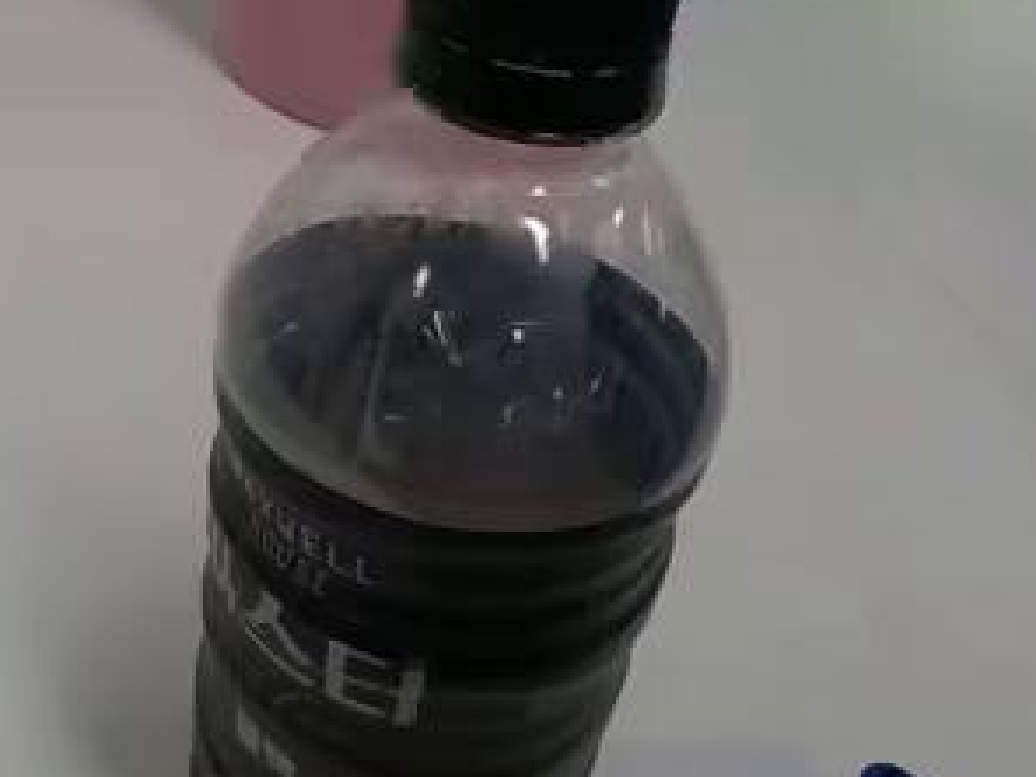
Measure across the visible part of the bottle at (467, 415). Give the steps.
Actual span ~ 6.4 cm
Edge pixels: (218, 399), (714, 431)
Span in pixels = sqrt((714 - 218)**2 + (431 - 399)**2) = 497 px
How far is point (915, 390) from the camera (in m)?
0.39
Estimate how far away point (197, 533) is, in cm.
32.3
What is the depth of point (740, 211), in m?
0.46
